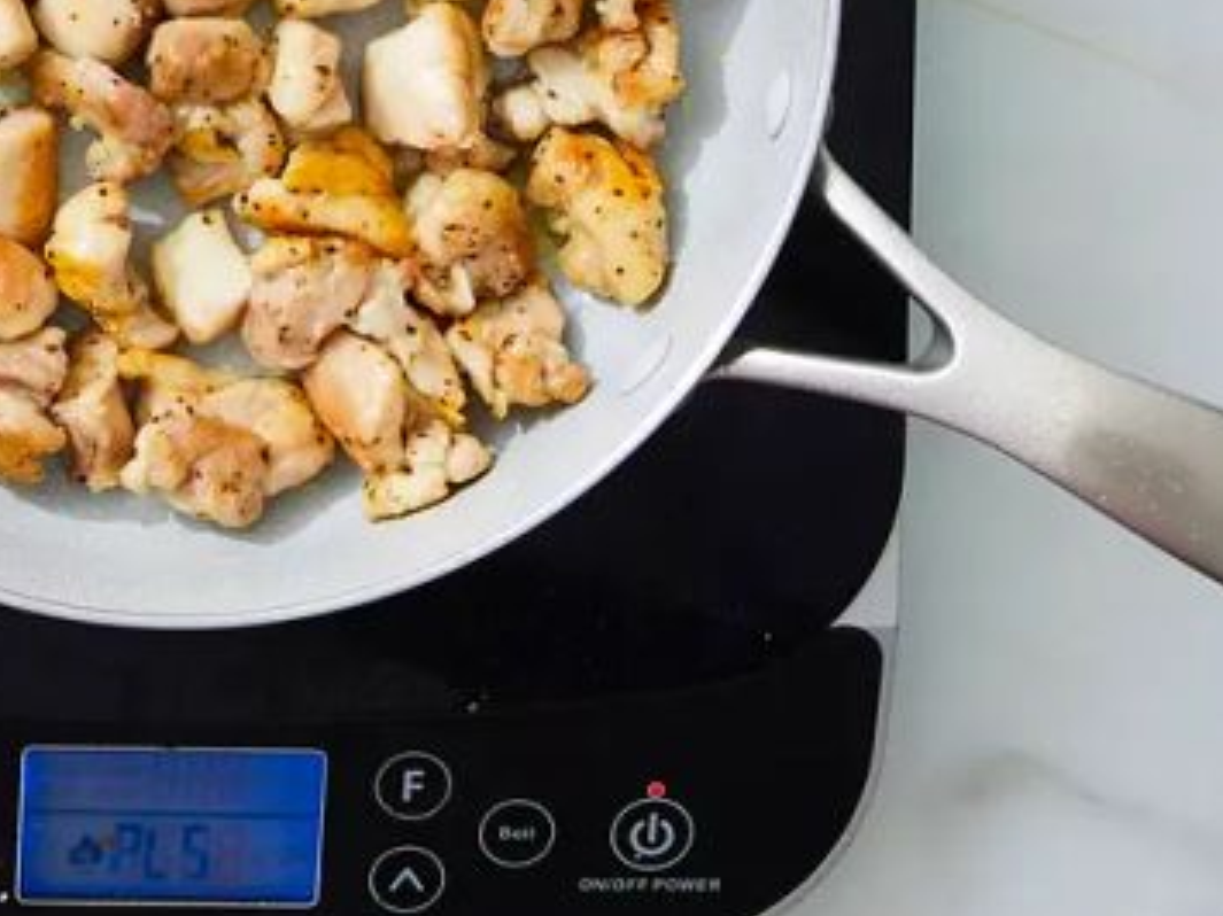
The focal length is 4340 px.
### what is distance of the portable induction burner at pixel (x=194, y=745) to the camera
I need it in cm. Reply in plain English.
In this image, the depth of the portable induction burner at pixel (x=194, y=745) is roughly 93.6 centimetres.

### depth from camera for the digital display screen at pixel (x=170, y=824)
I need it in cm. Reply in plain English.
The digital display screen at pixel (x=170, y=824) sits 94.0 centimetres from the camera.

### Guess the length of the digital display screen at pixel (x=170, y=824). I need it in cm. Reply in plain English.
The physical length of the digital display screen at pixel (x=170, y=824) comes to roughly 6.5 centimetres.

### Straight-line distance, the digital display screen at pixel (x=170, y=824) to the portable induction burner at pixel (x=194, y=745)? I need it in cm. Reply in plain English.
The real-world distance between the digital display screen at pixel (x=170, y=824) and the portable induction burner at pixel (x=194, y=745) is approximately 1.9 centimetres.

